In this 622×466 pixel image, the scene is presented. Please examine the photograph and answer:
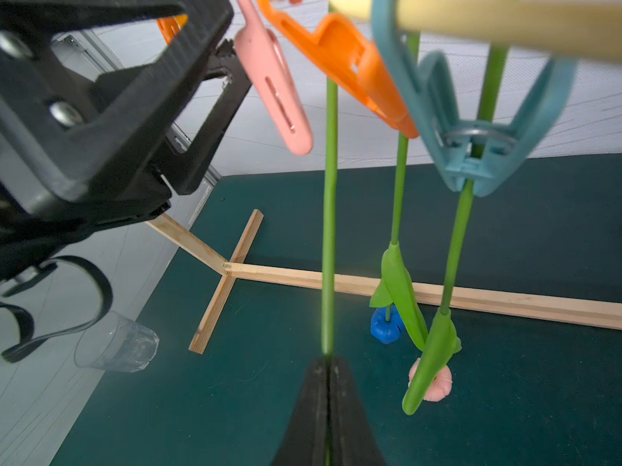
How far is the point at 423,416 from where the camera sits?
11.66 inches

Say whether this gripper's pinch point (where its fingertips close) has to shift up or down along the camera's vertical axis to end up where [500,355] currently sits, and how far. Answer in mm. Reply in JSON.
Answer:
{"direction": "down", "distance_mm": 84}

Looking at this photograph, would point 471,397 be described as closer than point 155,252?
Yes

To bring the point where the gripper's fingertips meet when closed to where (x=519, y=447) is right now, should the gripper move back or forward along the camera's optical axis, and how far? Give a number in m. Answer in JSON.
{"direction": "forward", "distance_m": 0.157}

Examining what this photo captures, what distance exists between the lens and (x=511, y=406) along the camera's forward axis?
0.27 m

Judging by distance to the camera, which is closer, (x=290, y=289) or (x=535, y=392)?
(x=535, y=392)

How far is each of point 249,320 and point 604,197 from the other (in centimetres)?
55.0

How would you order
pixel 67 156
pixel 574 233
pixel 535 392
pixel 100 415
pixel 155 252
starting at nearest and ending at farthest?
pixel 67 156, pixel 535 392, pixel 574 233, pixel 100 415, pixel 155 252

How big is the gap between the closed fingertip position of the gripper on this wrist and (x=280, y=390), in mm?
323

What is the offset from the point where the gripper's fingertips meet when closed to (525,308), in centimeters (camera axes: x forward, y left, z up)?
(18.9, -23.5, -3.0)

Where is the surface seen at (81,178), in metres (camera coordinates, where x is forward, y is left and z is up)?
(0.085, 0.073, 0.016)

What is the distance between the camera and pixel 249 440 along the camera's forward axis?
35.5 centimetres

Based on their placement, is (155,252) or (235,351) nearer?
(235,351)

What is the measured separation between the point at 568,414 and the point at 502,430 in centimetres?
6.2

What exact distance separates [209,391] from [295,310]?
0.17m

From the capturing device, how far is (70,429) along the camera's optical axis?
48.1 centimetres

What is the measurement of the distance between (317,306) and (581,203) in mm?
400

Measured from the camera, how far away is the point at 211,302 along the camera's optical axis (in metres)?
0.48

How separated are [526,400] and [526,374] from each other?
0.03 metres

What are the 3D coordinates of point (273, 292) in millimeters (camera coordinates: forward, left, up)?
(470, 65, -98)

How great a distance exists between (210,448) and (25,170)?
41.1 centimetres

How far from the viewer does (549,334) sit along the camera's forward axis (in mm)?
290

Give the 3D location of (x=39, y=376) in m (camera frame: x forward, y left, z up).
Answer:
(0.489, 0.483, -0.237)

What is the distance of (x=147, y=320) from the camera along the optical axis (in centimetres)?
55.4

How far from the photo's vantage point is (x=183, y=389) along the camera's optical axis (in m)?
0.43

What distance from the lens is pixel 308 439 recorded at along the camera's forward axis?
0.06m

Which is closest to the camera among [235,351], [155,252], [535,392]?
[535,392]
